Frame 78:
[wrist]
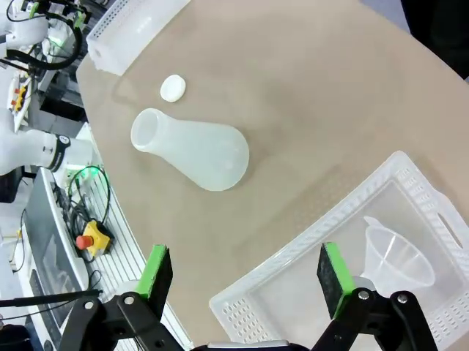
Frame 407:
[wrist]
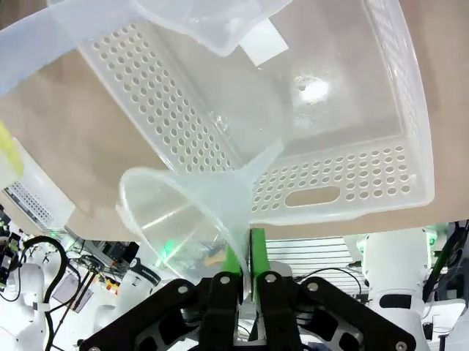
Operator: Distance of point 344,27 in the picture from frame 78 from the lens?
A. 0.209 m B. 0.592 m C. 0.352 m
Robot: C
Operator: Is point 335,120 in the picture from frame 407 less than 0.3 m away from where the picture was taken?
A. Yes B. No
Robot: A
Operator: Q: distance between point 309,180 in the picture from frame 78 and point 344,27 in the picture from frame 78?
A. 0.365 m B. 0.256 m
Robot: B
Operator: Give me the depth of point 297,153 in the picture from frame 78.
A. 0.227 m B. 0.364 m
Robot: B
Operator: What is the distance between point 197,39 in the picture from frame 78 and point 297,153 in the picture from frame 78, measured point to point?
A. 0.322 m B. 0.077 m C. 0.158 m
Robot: A
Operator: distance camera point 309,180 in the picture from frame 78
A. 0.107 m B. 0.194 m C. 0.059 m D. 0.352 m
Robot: D
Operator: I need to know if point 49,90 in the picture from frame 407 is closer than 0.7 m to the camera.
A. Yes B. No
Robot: A
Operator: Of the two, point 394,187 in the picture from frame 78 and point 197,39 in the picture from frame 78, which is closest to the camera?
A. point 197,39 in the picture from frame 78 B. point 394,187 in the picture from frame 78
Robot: B
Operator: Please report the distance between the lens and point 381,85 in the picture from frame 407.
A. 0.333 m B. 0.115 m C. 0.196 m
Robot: C
